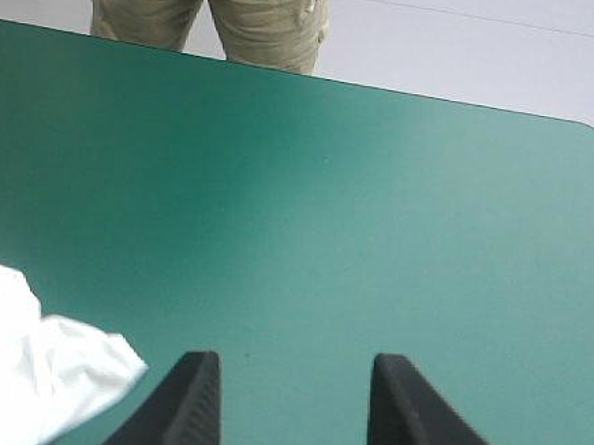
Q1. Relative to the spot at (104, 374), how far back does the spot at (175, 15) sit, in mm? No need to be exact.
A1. 597 mm

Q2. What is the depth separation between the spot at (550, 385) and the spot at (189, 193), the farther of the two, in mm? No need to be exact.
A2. 103 mm

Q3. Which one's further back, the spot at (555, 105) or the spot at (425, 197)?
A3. The spot at (555, 105)

